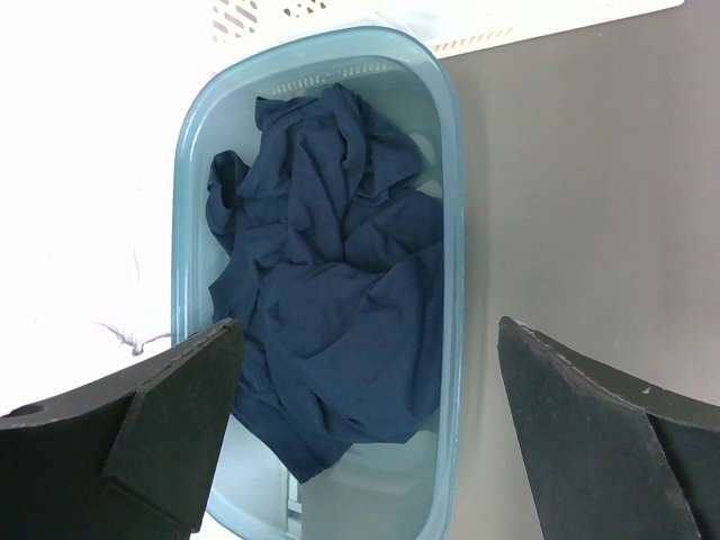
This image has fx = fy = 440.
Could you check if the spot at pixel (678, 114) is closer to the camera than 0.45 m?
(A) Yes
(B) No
A
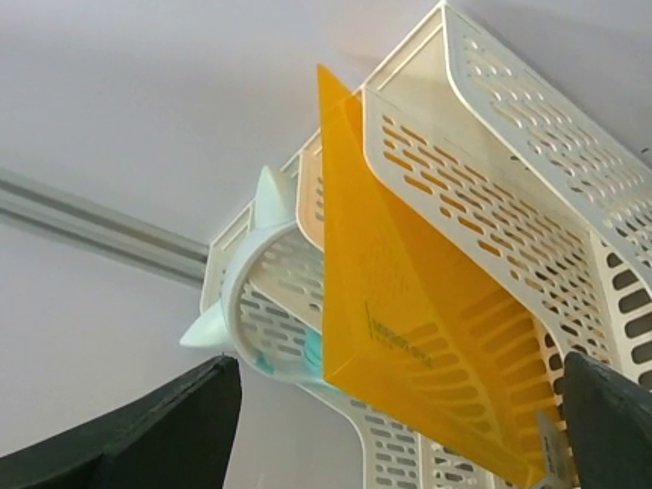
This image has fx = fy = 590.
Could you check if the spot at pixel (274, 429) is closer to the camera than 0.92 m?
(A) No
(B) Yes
B
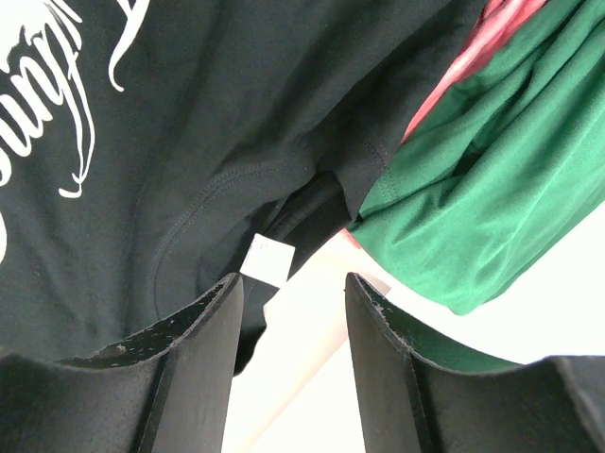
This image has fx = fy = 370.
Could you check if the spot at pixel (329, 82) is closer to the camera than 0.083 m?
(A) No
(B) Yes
A
